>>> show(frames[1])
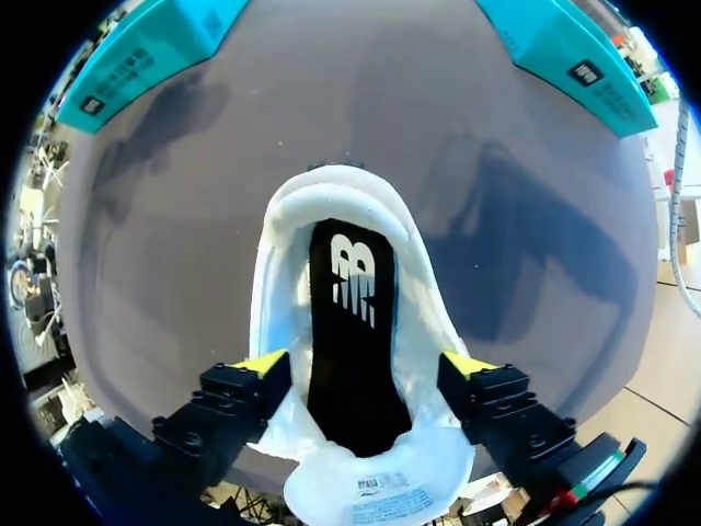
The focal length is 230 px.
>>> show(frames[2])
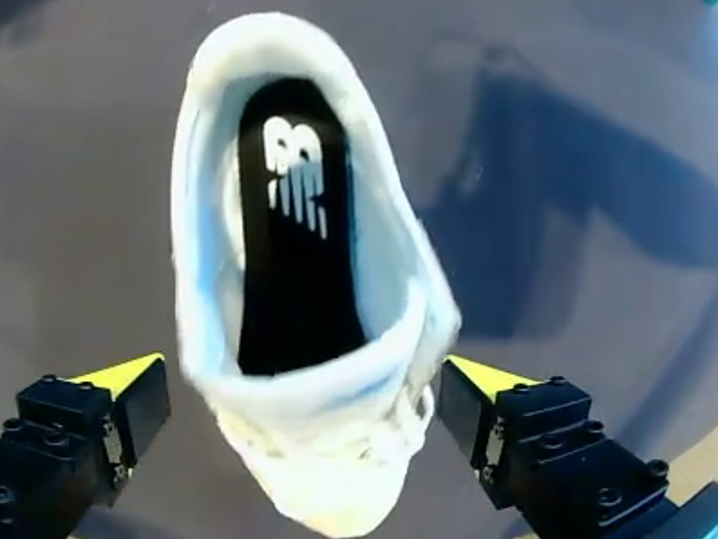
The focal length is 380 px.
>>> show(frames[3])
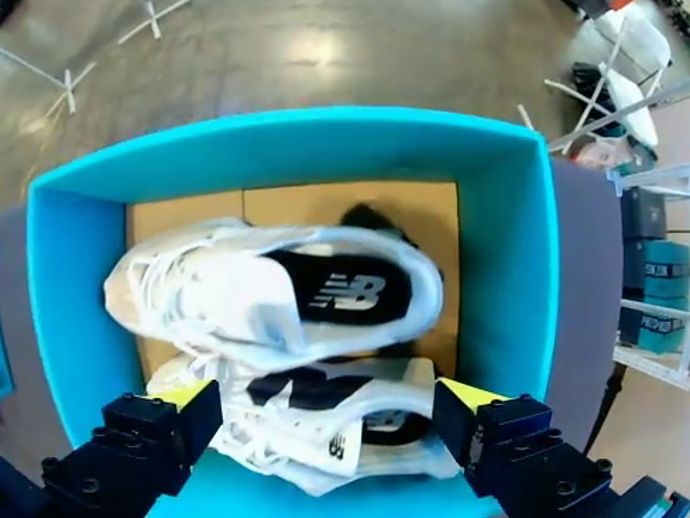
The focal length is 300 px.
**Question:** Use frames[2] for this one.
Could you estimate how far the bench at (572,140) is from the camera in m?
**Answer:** around 0.242 m

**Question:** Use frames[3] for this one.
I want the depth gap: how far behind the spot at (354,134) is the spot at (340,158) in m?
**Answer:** around 0.043 m

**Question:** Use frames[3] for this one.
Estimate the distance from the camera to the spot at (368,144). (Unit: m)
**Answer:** around 0.178 m

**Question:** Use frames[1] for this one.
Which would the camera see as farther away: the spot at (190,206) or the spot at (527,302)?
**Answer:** the spot at (527,302)

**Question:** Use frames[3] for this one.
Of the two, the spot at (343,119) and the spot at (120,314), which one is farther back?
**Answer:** the spot at (120,314)

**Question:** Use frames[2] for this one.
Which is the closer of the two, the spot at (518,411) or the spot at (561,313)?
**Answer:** the spot at (518,411)

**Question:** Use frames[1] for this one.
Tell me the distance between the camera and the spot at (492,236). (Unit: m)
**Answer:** around 0.189 m

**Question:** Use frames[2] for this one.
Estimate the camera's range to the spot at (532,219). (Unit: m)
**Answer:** around 0.245 m

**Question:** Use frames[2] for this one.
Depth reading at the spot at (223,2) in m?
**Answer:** around 0.187 m

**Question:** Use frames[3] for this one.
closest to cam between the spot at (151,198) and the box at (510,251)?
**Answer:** the box at (510,251)

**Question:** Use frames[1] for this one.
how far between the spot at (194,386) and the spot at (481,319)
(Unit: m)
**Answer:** around 0.320 m

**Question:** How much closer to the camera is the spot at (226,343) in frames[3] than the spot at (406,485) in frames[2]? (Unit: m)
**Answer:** 0.097 m

